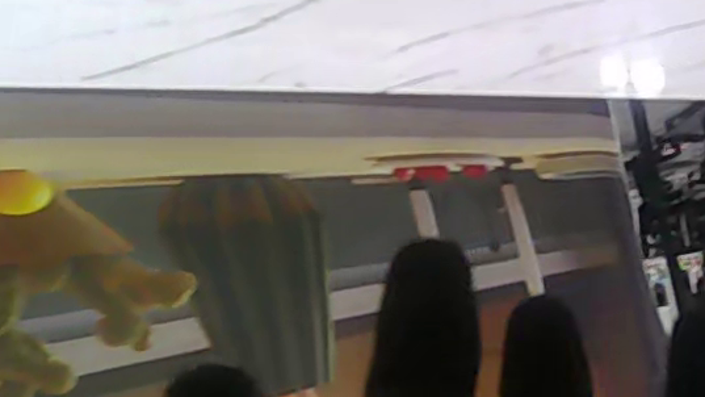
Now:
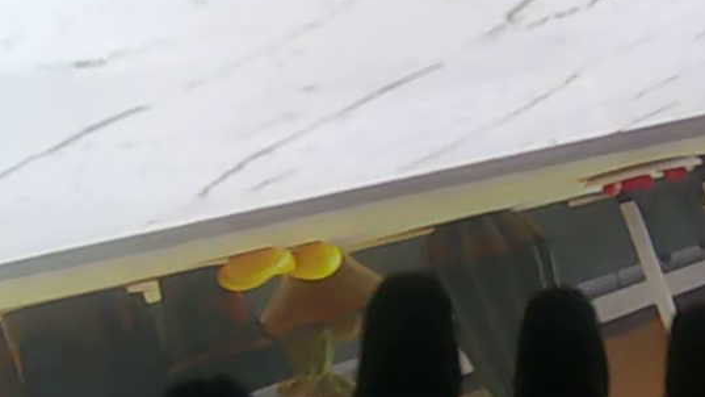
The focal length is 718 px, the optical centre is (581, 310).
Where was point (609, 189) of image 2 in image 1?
[400, 174]
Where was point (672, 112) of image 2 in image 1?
[446, 81]
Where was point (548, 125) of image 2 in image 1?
[289, 59]
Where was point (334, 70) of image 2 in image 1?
out of view
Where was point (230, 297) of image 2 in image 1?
out of view
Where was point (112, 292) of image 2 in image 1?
out of view
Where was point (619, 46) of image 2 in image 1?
out of view
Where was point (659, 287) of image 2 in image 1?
hidden
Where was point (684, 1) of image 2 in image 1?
out of view
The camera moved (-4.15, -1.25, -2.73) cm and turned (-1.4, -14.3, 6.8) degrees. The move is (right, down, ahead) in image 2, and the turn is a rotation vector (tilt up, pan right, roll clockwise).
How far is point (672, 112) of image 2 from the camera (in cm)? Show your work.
Same point in image 1: (446, 81)
Lens distortion: small
Without the rotation = (446, 81) rotated by (1.4, 14.3, -6.8) degrees = (599, 73)
Shift in x = 599 - 672 = -73 px
Pixels from centre = 599 - 581 = 18 px
Depth = (focal length * move right - pixels from centre * move ahead) / shift = (718 * (-4.15) - 18 * (-2.73)) / (-73) = (-2979.7 - (-49.14)) / (-73) = -2930.56 / (-73) = 40.1 cm
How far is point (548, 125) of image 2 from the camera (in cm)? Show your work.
Same point in image 1: (289, 59)
Lens distortion: small
Without the rotation = (289, 59) rotated by (1.4, 14.3, -6.8) degrees = (454, 81)
Shift in x = 454 - 548 = -94 px
Pixels from centre = 454 - 581 = -127 px
Depth = (focal length * move right - pixels from centre * move ahead) / shift = (718 * (-4.15) - (-127) * (-2.73)) / (-94) = (-2979.7 - 346.71) / (-94) = -3326.41 / (-94) = 35.4 cm
